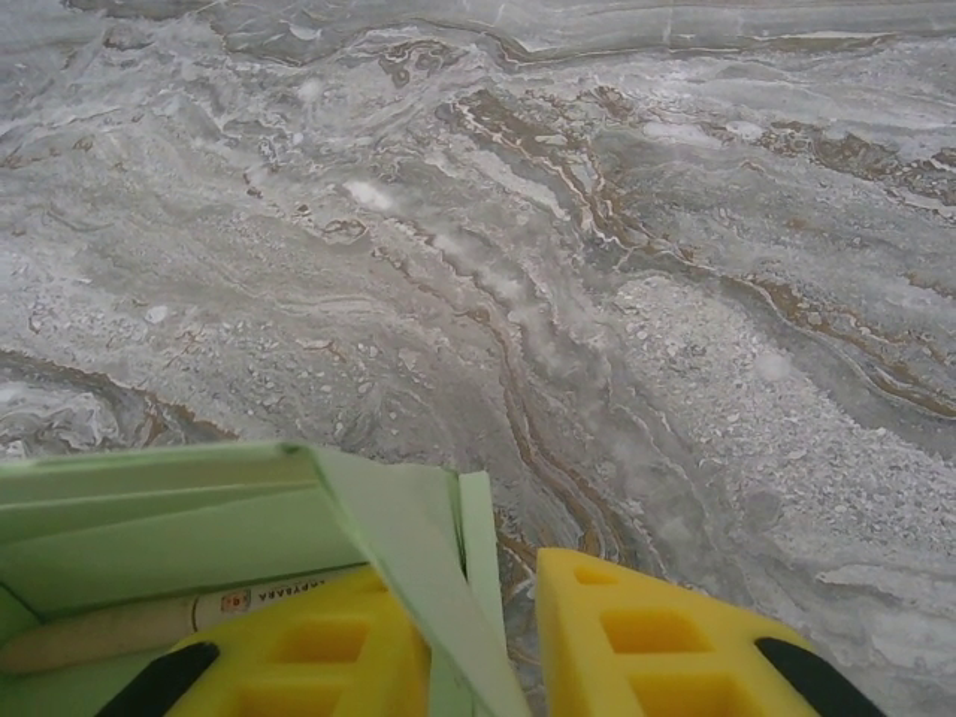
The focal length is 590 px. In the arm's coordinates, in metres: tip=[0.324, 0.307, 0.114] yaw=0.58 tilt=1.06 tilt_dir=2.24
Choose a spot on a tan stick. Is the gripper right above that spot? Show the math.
Tan stick: at (120, 631)
Spot straight below the gripper: (537, 664)
Gap right in the image: about -0.105 m
Gap up in the image: about 0.004 m
Image right, in the arm's axes = (cos(yaw), sin(yaw)) = (cos(0.58), sin(0.58)) = (0.836, 0.548)
Image up, in the arm's axes = (-sin(yaw), cos(yaw)) = (-0.548, 0.836)
Move = gap right * image right + gap up * image up = -0.105 * (0.836, 0.548) + 0.004 * (-0.548, 0.836) = (-0.090, -0.054) m
New position = tip + move = (0.324, 0.307) + (-0.090, -0.054) = (0.234, 0.253) m
Length of the move = sqrt((-0.090)^2 + (-0.054)^2) = 0.105 m
Lined up (within 0.02 m)? 0.105 >= 0.02, so no
